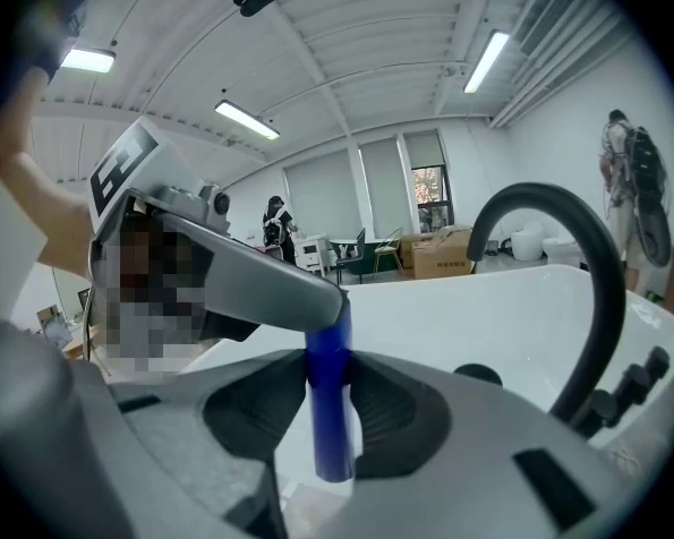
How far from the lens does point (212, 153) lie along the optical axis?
239.2cm

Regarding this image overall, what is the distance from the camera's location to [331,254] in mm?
3588

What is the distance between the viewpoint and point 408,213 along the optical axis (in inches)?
122.09

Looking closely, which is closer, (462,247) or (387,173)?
(462,247)

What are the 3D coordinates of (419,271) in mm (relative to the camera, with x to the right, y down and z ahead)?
(1055, 21, 2065)

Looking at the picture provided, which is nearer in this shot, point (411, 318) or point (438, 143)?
point (411, 318)

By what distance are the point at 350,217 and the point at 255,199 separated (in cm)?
231.8

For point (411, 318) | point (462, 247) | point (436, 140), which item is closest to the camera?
point (411, 318)

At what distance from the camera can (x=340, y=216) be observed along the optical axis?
11.445 feet

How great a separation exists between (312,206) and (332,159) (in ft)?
3.60

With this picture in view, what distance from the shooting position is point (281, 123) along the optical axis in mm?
2240

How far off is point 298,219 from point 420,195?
2.64m

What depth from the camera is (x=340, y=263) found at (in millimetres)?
2260

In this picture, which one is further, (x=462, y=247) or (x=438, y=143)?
(x=438, y=143)

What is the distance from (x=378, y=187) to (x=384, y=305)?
121.64 inches

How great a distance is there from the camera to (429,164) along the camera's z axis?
9.032 ft

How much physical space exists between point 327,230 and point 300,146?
1.83 metres

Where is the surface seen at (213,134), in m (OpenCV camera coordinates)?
(-1.902, -2.118, 1.872)

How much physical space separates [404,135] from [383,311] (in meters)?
3.61

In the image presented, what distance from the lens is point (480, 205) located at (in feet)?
8.27

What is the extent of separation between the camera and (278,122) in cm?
218.7

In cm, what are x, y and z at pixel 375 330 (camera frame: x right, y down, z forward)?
(13.1, 20.5, 55.4)

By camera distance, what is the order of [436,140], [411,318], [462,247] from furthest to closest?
[436,140], [462,247], [411,318]
